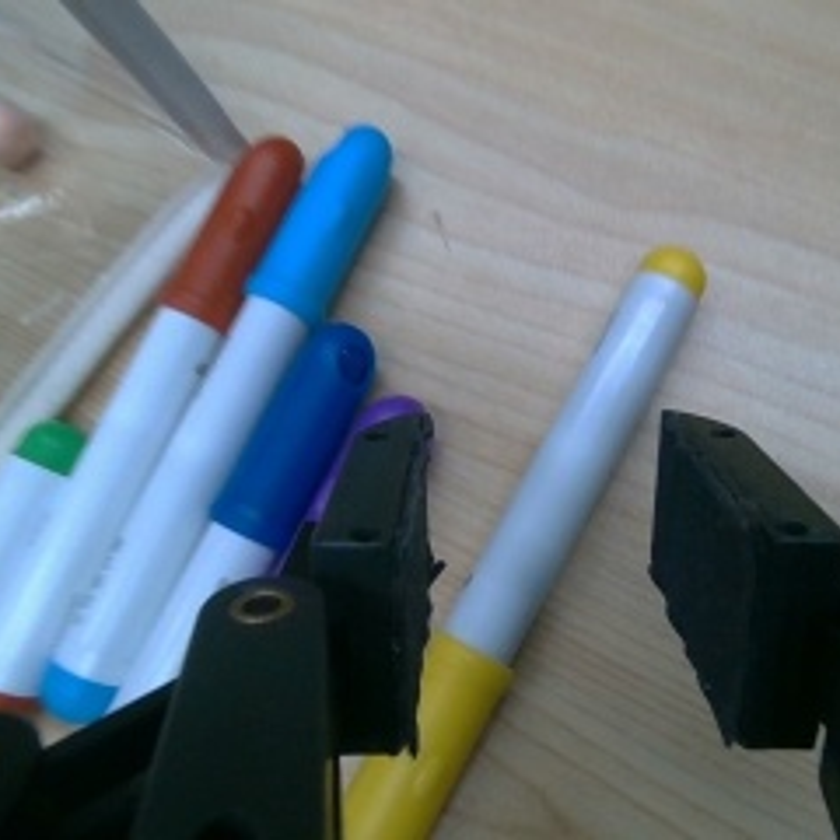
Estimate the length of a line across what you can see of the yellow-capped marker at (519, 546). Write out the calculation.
True size ≈ 1.4 cm
Edges: (493, 531), (561, 569)
Size in pixels = √((561 - 493)² + (569 - 531)²) = 78 px
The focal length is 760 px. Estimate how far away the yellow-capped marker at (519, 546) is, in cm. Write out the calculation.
Distance from the camera = focal length · true size / size in pixels = 760 · 1.4 / 78 = 13.6 cm
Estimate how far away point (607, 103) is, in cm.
18.0
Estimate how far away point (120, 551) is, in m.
0.147
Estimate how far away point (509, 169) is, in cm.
17.8
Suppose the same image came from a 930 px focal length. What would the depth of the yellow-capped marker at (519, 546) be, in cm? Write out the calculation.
Distance from the camera = focal length · true size / size in pixels = 930 · 1.4 / 78 = 16.7 cm
